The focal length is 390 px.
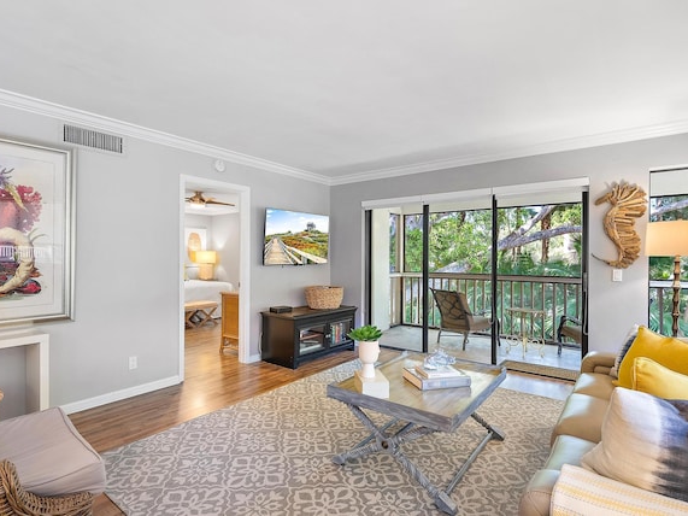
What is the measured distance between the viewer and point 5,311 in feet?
8.94

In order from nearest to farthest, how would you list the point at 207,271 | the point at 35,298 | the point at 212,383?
the point at 35,298 < the point at 212,383 < the point at 207,271

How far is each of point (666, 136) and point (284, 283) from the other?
417 cm

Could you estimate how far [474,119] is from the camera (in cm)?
328

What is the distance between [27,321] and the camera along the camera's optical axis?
9.24ft

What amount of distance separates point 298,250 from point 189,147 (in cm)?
182

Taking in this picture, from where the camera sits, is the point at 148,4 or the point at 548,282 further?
the point at 548,282

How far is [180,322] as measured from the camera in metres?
3.82

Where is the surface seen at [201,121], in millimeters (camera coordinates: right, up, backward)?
(-1218, 1171, -3266)

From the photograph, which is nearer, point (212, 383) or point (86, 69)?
point (86, 69)

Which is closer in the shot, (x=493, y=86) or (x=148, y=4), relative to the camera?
(x=148, y=4)

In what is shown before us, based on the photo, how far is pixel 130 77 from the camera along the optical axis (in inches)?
96.3

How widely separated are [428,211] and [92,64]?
3771 millimetres

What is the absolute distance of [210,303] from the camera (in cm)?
686

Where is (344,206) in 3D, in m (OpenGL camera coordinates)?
(0.00, 0.74, -5.55)

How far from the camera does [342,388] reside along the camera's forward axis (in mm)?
2270

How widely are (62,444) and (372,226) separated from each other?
4254 millimetres

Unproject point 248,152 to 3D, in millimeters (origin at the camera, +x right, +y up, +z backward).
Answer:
(-1060, 1173, -4259)

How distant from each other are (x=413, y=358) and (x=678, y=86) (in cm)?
266

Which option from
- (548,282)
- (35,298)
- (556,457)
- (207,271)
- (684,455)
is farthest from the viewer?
(207,271)

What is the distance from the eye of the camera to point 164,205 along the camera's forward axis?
3664 mm

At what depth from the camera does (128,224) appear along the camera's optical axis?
3395 mm

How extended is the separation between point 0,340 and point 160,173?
6.11 feet
